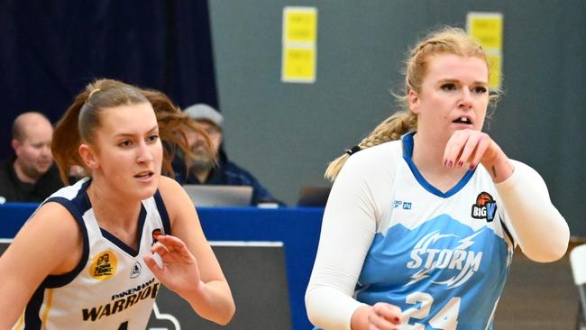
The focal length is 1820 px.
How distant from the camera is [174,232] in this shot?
5.94 m

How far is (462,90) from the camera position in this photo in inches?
217

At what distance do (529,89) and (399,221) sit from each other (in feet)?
46.6

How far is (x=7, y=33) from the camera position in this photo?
584 inches

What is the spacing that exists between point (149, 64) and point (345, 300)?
33.8 ft

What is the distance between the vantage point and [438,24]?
62.3ft

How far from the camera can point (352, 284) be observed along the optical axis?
559 centimetres

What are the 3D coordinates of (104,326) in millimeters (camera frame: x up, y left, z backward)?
(-512, 597, -5762)

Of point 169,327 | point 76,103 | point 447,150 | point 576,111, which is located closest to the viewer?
point 447,150

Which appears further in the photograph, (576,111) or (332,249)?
(576,111)

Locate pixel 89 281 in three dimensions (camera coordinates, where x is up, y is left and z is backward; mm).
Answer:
(-356, 620, -5557)

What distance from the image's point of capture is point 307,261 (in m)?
9.64

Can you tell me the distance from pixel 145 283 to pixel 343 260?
26.1 inches

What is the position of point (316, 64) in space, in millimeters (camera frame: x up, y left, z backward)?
(1041, -247, -18883)

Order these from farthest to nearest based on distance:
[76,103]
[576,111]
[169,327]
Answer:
[576,111] → [169,327] → [76,103]

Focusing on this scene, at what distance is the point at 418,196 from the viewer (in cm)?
568

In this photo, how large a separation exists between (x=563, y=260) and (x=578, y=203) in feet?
2.12

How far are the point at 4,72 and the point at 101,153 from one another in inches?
372

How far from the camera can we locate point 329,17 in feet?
61.8

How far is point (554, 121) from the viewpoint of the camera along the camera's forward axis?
64.9 ft

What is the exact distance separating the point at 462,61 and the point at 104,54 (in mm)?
10011

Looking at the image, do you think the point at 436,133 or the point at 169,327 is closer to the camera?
the point at 436,133

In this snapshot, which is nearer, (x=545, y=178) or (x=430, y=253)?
(x=430, y=253)
